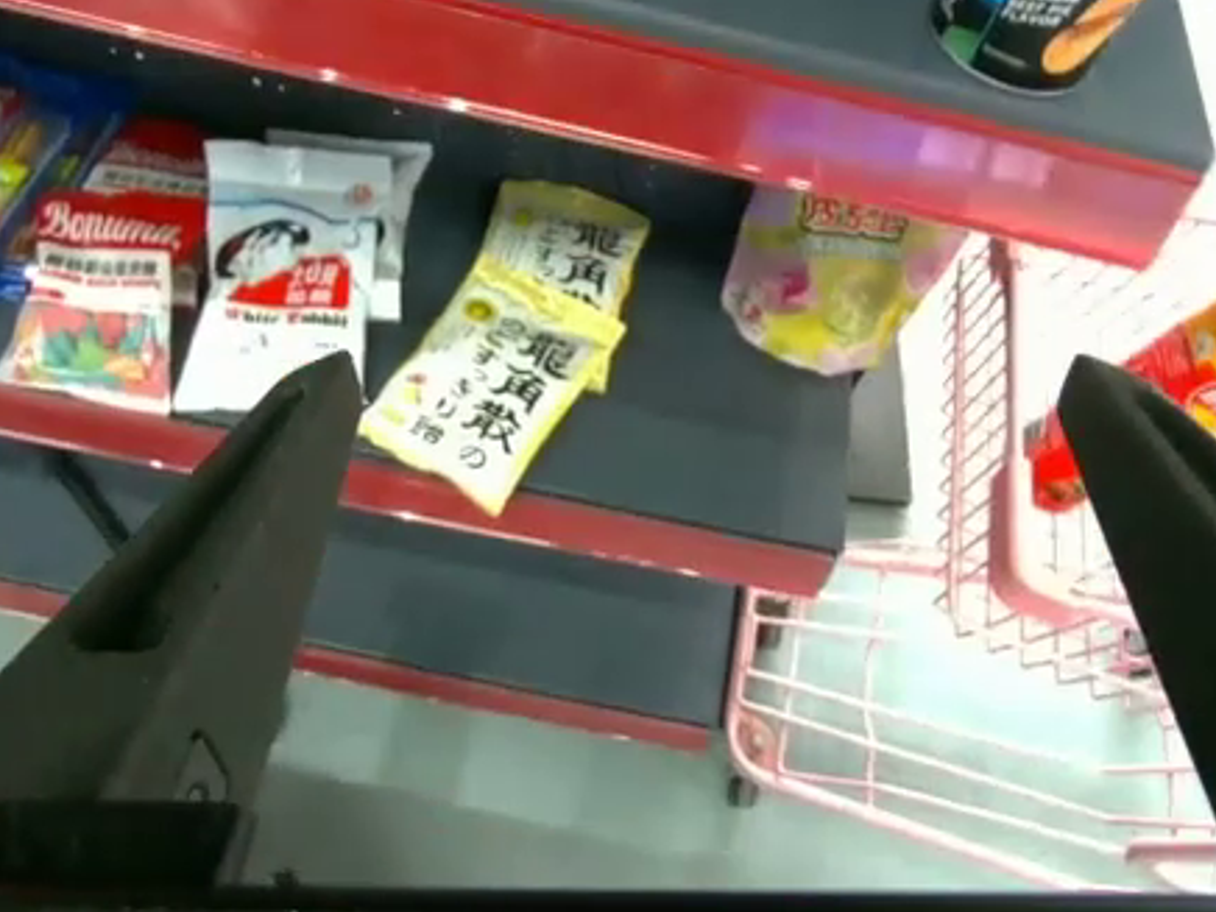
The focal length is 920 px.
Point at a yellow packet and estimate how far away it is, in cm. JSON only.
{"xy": [514, 347], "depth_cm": 70.3}
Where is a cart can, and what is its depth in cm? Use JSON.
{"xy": [1197, 358], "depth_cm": 49.6}
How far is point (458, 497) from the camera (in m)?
0.672
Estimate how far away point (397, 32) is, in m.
0.324
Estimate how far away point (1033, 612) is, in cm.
47.6
